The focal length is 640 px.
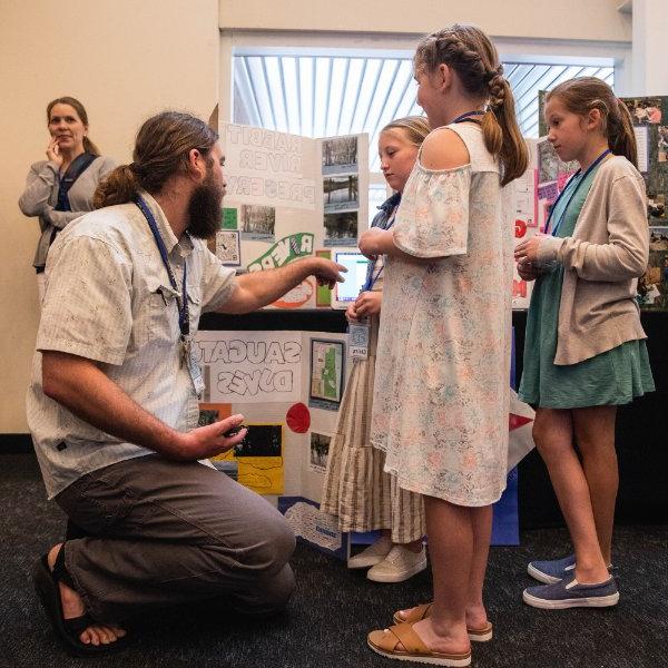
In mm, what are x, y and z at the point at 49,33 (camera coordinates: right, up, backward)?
(-1444, 1523, -3242)

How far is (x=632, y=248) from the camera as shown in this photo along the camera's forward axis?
4.62ft

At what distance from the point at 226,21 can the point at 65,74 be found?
866 millimetres

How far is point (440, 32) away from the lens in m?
1.19

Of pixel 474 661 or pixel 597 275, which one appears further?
pixel 597 275

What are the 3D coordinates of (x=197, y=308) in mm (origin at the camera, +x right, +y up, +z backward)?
(-314, 58, -1469)

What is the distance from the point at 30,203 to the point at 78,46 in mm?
987

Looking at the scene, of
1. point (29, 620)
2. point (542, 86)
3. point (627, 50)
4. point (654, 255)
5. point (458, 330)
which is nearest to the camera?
point (458, 330)

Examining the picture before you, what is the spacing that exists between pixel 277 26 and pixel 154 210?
2.38 meters

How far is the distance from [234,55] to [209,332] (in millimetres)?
2181

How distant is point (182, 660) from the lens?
1.20m

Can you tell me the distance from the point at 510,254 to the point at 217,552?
2.67 feet

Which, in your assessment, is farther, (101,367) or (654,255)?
(654,255)

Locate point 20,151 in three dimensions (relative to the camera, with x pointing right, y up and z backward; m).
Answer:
(-1.59, 0.92, -3.24)

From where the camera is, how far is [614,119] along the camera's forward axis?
1.53 m

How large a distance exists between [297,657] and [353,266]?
45.6 inches

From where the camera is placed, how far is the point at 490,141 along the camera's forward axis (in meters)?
1.15

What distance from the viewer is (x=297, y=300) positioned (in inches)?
80.9

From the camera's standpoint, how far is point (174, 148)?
1374 millimetres

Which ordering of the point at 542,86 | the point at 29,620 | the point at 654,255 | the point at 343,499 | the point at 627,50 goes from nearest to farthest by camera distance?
the point at 29,620, the point at 343,499, the point at 654,255, the point at 627,50, the point at 542,86

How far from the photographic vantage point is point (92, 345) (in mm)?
1162

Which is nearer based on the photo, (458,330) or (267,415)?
(458,330)

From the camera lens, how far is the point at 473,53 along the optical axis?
115cm
